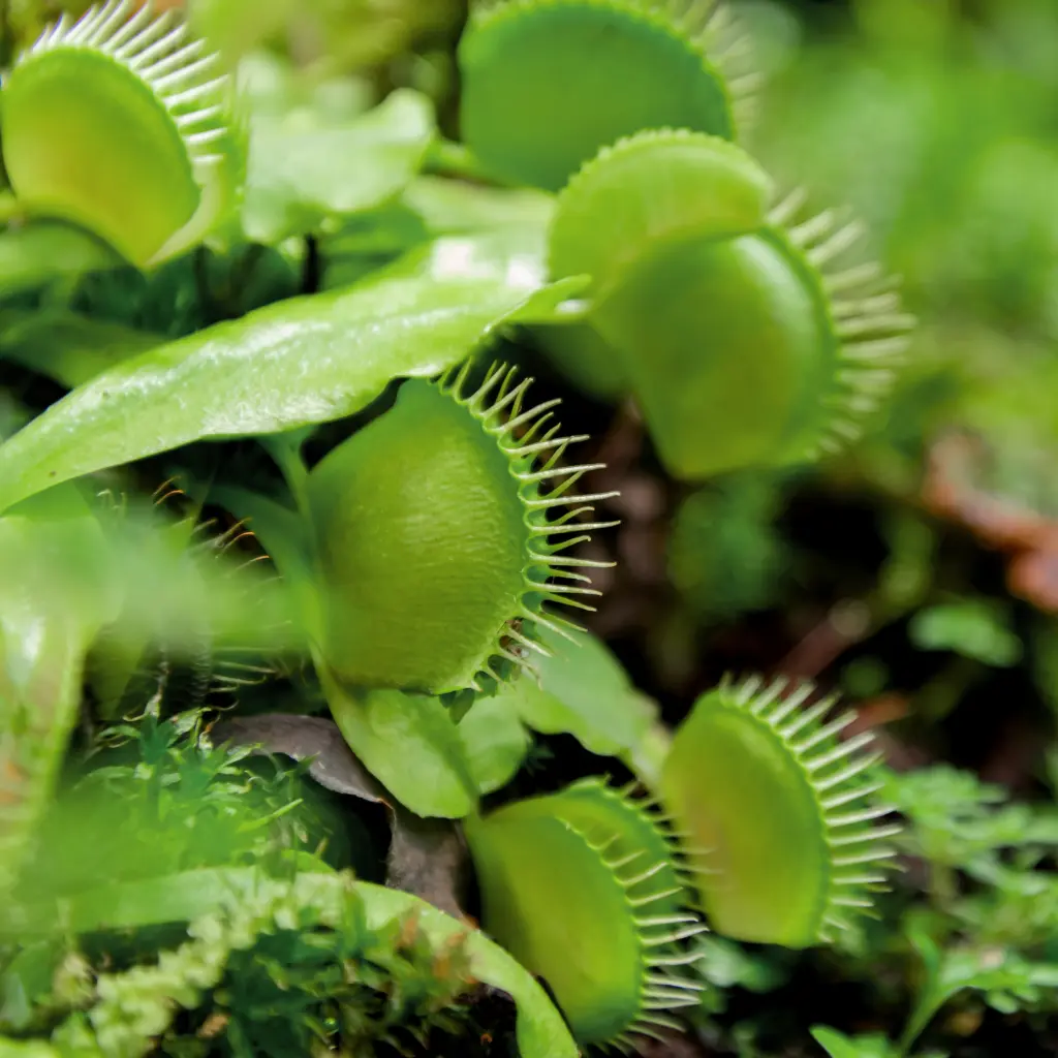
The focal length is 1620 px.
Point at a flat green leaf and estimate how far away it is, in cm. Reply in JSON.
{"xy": [331, 163], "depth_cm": 12.5}
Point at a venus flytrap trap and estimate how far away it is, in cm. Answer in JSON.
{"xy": [723, 304], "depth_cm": 12.7}
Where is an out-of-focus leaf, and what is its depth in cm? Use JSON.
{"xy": [346, 775], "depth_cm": 10.6}
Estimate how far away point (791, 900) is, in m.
0.112
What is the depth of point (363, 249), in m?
0.128
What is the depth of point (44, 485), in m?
0.101
